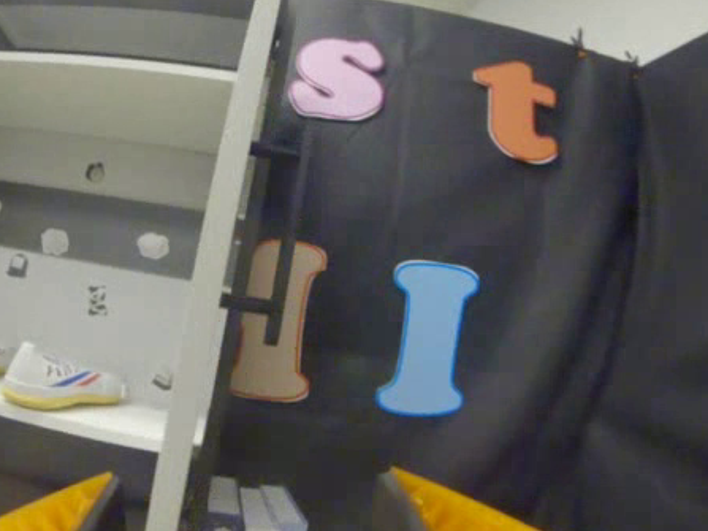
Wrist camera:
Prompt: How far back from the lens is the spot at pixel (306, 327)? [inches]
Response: 34.9 inches.

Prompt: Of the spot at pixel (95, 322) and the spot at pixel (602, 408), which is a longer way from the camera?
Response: The spot at pixel (602, 408).

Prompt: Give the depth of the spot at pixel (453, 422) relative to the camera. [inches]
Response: 35.4 inches.

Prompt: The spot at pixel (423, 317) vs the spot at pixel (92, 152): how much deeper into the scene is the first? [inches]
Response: 7.0 inches.

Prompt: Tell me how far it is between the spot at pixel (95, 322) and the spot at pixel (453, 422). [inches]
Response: 26.2 inches.

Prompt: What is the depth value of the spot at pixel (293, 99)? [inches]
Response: 38.0 inches.

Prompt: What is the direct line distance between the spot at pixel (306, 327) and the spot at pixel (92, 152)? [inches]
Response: 20.0 inches.

